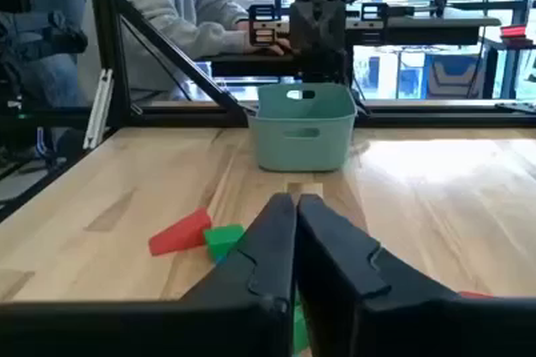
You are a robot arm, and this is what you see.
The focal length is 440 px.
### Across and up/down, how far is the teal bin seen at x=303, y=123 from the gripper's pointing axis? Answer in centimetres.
The alignment correction needed for the teal bin seen at x=303, y=123 in the gripper's own frame is 4.8 centimetres to the right and 12.1 centimetres down.

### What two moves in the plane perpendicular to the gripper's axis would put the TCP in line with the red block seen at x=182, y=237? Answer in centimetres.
The alignment correction needed for the red block seen at x=182, y=237 in the tool frame is 8.4 centimetres to the left and 18.7 centimetres down.

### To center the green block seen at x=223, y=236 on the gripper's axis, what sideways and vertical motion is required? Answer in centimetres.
Go 4.2 centimetres to the left and 17.5 centimetres down.

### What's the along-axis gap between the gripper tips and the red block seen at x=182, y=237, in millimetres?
The red block seen at x=182, y=237: 269 millimetres.

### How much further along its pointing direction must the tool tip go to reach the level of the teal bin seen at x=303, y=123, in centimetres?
It's 42.6 centimetres.

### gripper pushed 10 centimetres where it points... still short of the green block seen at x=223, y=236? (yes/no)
yes

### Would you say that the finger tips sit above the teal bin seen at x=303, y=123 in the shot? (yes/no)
No.

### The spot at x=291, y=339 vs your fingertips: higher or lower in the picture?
In the picture, the spot at x=291, y=339 appears lower than the fingertips.

